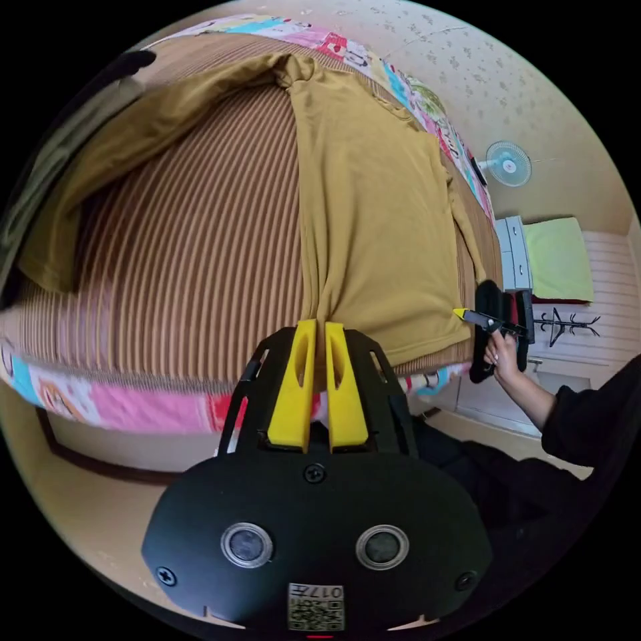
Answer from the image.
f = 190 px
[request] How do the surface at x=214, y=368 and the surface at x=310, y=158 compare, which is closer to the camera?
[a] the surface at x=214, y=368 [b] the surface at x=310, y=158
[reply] a
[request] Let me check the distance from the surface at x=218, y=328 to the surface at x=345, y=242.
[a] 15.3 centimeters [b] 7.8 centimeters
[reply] a
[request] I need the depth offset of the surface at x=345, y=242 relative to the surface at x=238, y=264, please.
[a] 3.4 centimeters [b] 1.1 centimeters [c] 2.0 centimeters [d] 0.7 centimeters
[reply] a
